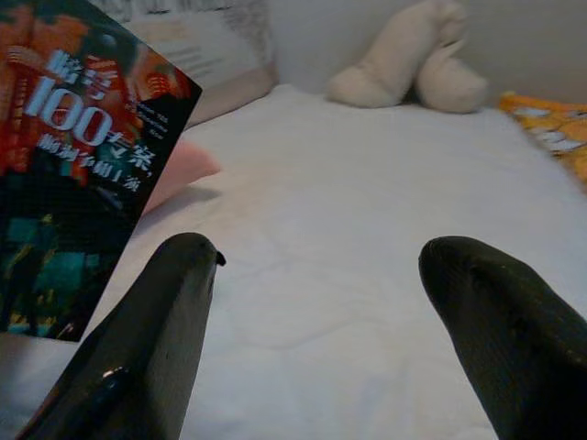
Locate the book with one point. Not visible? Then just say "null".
[73, 156]
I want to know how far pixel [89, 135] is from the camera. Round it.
Somewhere near 20 centimeters.
